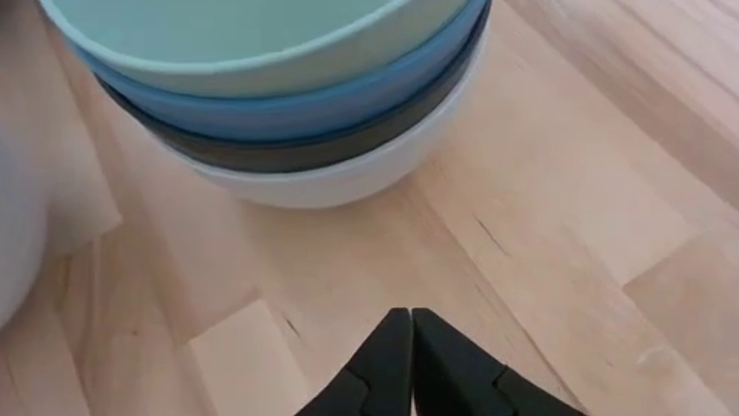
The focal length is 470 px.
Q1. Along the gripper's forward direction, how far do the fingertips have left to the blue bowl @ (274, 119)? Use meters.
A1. 0.048

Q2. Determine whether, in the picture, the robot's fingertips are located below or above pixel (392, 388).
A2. above

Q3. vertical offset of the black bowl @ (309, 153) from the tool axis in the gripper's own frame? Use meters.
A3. 0.029 up

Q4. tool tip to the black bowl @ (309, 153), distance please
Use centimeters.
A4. 7.4

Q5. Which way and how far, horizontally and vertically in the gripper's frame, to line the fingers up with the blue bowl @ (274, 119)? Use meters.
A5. 0.040 left, 0.042 up

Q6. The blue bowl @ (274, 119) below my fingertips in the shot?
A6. no

